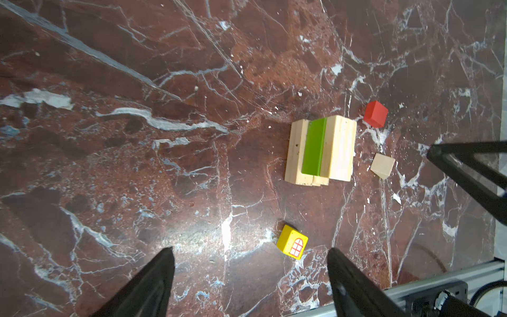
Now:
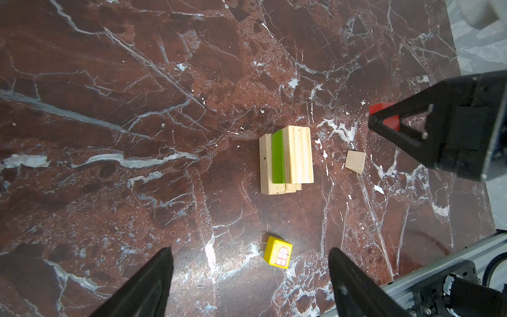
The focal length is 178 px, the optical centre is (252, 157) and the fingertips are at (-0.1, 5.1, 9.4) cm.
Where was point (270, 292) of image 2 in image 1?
[276, 278]
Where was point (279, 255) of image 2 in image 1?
[294, 245]
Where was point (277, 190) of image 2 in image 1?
[304, 181]
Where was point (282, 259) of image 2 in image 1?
[296, 250]
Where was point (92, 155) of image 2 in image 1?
[118, 106]
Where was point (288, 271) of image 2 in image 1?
[297, 261]
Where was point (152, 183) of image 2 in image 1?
[177, 149]
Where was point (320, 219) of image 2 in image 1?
[336, 217]
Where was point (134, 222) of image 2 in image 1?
[155, 186]
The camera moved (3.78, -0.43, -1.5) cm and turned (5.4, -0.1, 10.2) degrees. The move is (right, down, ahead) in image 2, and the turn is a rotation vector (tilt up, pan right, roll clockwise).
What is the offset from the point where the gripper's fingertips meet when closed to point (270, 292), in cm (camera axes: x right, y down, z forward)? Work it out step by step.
Same point in image 1: (276, 278)
Lens distortion: small
With the camera's turn undone = (276, 278) rotated by (-5.4, 0.1, -10.2) degrees = (302, 297)
Parallax in x = 302 - 270 = 32 px
Pixels from centre = 302 - 252 = 50 px
Depth = (focal length * move right - pixels from centre * move ahead) / parallax = (178 * 3.78 - 50 * (-1.5)) / 32 = (672.84 - (-75)) / 32 = 747.84 / 32 = 23.4 cm
Right of the camera ~ 2.3 cm
Down from the camera ~ 16.6 cm
From the fingertips = (right, down, depth) - fingertips = (2.3, 16.6, 23.4) - (-0.1, 5.1, 9.4) = (2.4, 11.5, 14.0) cm
Between the fingers? no
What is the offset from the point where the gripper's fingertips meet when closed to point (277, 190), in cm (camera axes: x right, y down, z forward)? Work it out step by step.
Same point in image 1: (304, 181)
Lens distortion: small
With the camera's turn undone = (304, 181) rotated by (-5.4, 0.1, -10.2) degrees = (310, 188)
Parallax in x = 310 - 277 = 33 px
Pixels from centre = 310 - 252 = 58 px
Depth = (focal length * move right - pixels from centre * move ahead) / parallax = (178 * 3.78 - 58 * (-1.5)) / 33 = (672.84 - (-87)) / 33 = 759.84 / 33 = 23.0 cm
Right of the camera ~ 3.2 cm
Down from the camera ~ 4.0 cm
From the fingertips = (right, down, depth) - fingertips = (3.2, 4.0, 23.0) - (-0.1, 5.1, 9.4) = (3.3, -1.1, 13.6) cm
Between the fingers? no
